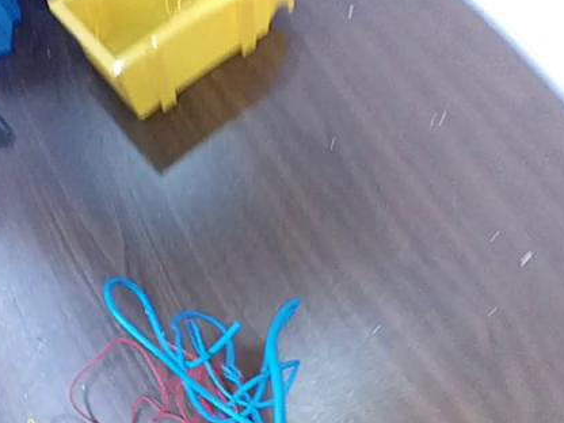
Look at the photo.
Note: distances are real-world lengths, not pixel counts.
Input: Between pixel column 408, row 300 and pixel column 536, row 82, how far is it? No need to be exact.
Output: 261 mm.
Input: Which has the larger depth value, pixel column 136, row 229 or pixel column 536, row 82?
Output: Pixel column 536, row 82.
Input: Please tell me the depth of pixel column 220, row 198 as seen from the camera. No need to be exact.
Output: 348 mm.
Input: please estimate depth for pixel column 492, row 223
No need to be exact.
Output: 342 mm.
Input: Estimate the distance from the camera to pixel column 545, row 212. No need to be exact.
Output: 346 mm.
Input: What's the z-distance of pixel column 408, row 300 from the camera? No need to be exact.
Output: 320 mm.
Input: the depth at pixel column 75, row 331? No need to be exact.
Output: 309 mm.
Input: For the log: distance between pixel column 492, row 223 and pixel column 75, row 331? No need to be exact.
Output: 332 mm.
